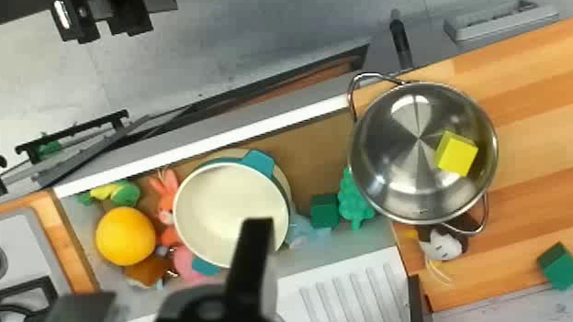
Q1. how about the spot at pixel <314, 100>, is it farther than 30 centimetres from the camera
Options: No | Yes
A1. Yes

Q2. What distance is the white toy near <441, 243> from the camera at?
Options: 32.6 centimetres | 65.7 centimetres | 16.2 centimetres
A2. 65.7 centimetres

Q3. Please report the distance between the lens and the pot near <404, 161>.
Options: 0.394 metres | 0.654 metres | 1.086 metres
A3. 0.654 metres

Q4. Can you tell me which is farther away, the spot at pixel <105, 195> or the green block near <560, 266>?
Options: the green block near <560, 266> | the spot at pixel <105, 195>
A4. the spot at pixel <105, 195>

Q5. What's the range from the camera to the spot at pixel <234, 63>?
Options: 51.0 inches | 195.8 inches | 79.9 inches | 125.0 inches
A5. 51.0 inches

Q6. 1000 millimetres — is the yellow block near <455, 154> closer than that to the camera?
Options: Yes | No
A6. Yes

